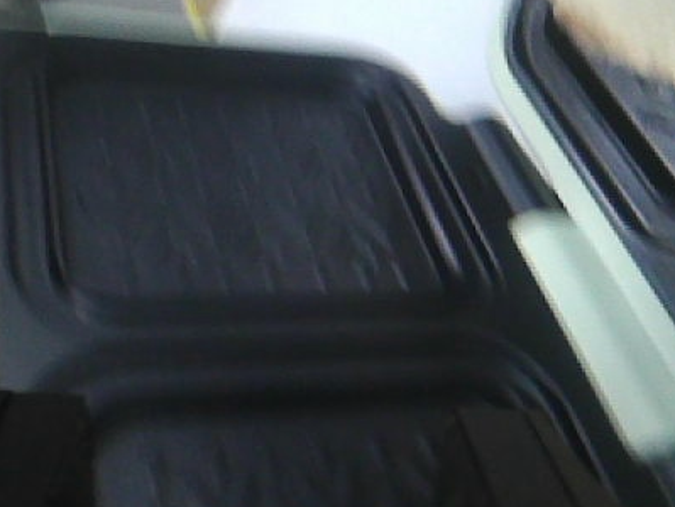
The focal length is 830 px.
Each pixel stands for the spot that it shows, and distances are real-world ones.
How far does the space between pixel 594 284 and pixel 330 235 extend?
7.3cm

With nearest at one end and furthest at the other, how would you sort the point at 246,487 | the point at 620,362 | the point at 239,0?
the point at 246,487 < the point at 620,362 < the point at 239,0

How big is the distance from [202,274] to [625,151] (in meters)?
0.13

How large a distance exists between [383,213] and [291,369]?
7.3 cm

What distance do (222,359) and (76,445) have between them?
8.7 centimetres

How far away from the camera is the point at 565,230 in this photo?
9.69 inches

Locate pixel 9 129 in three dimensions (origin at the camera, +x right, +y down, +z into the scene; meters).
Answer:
(-0.087, -0.033, 0.216)

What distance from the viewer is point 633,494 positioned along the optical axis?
199 millimetres

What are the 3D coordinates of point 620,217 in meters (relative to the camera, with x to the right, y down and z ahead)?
(0.079, -0.010, 0.242)

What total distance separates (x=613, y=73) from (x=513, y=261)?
0.06 meters

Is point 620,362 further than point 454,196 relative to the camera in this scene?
No

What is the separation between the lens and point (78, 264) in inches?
7.78

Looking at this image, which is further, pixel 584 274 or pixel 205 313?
pixel 584 274

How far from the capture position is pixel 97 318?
18.7cm

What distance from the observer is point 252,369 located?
0.19m

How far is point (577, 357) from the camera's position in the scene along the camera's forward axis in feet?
0.75

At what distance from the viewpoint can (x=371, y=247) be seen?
0.783 ft

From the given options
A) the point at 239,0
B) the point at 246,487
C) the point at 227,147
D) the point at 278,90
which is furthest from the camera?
the point at 239,0

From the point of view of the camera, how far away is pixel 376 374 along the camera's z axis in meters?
0.20

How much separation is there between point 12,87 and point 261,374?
11.1 centimetres

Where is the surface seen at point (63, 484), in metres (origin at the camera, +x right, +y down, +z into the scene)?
(-0.033, 0.028, 0.097)

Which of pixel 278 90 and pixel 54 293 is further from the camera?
pixel 278 90

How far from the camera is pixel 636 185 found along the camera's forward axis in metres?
0.24
